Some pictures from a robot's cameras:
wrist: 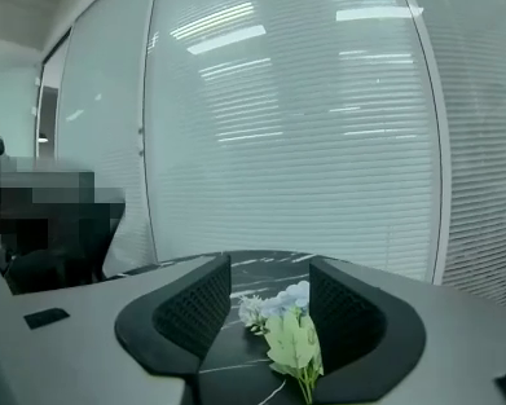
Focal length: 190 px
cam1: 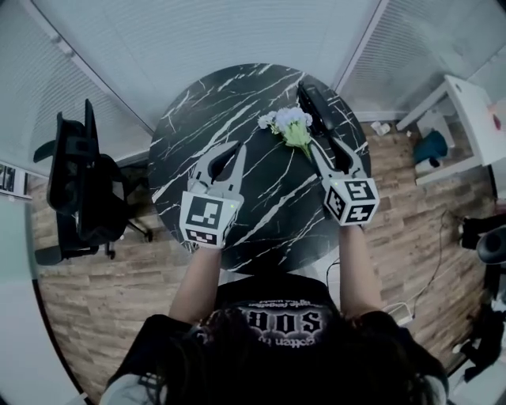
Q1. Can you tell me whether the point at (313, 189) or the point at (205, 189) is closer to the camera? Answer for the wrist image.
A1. point at (313, 189)

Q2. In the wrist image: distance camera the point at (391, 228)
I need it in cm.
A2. 52.2

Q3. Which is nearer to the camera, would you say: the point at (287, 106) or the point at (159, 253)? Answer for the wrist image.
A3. point at (287, 106)

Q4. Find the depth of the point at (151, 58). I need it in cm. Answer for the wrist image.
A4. 65.6

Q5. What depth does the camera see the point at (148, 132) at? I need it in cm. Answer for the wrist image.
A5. 72.7

